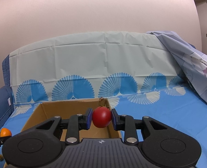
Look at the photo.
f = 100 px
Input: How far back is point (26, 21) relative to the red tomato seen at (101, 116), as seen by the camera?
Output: Looks like 43.7 cm.
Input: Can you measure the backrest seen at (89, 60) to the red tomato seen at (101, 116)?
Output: Straight line: 53.2 cm.
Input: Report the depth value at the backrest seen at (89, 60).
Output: Looks like 61.1 cm.
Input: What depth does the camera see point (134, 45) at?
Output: About 64.9 cm.
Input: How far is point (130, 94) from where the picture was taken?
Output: Close to 66.4 cm.
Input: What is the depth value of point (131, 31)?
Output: Estimated at 74.9 cm.
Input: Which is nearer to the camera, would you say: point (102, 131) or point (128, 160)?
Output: That would be point (128, 160).
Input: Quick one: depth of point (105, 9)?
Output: 66.8 cm or so.
